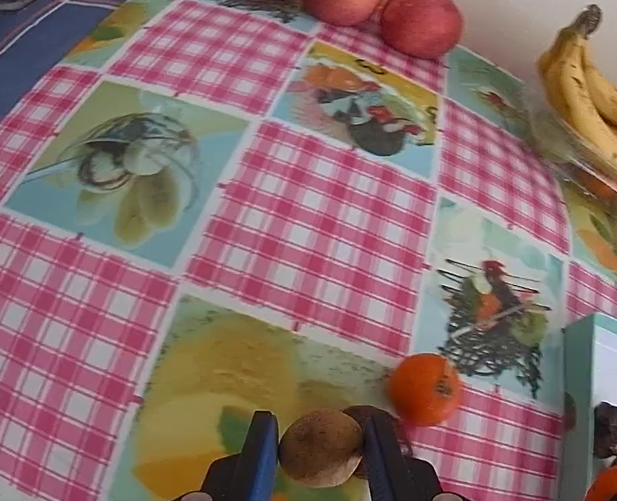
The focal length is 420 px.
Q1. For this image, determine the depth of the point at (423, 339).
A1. 8.5 in

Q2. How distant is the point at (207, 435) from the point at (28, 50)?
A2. 12.5 in

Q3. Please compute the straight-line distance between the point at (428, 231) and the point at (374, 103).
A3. 4.3 in

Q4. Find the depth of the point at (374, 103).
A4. 11.5 in

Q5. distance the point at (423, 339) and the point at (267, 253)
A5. 3.7 in

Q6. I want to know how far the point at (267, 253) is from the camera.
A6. 8.5 in

